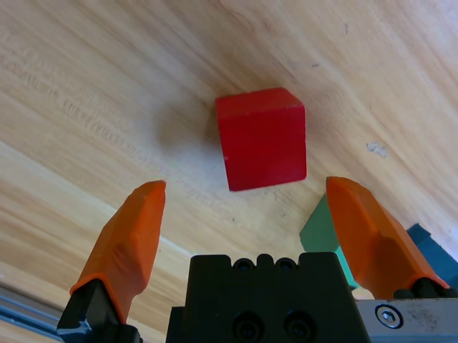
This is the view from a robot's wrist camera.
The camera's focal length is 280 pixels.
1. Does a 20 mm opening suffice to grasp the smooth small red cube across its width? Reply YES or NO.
NO.
